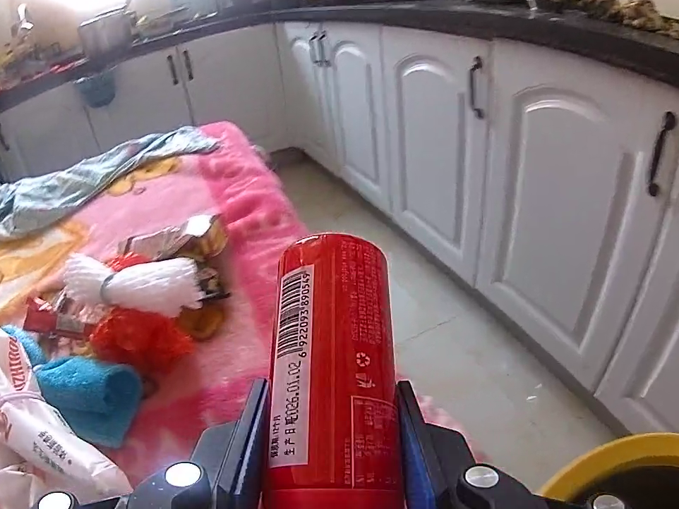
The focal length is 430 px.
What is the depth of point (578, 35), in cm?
47.0
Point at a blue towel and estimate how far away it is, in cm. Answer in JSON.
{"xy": [89, 388], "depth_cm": 25.2}
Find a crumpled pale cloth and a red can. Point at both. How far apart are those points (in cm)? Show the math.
Crumpled pale cloth: pixel (5, 204), depth ≈ 57.0 cm
Red can: pixel (329, 381), depth ≈ 10.1 cm
Offset across the image ≈ 57.6 cm
Depth offset = 57.0 - 10.1 = 46.9 cm
Total distance = √(offset across the image² + depth offset²) = √(57.6² + 46.9²) = 74.3 cm
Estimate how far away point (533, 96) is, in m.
0.626
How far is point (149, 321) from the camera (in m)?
0.283
